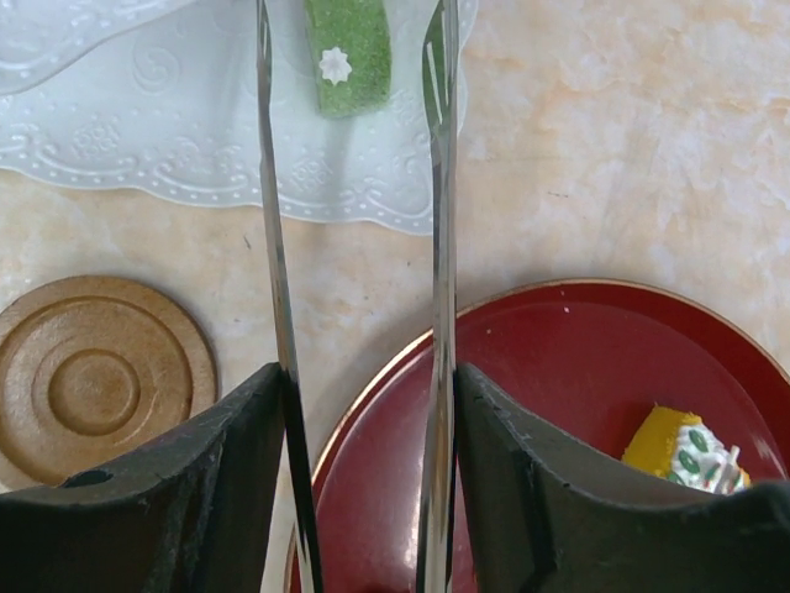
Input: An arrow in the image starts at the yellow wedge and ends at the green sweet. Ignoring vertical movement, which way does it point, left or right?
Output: left
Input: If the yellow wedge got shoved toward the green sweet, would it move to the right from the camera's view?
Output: no
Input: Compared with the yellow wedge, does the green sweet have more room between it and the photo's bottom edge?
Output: yes
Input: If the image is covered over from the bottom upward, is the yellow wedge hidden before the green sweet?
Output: yes
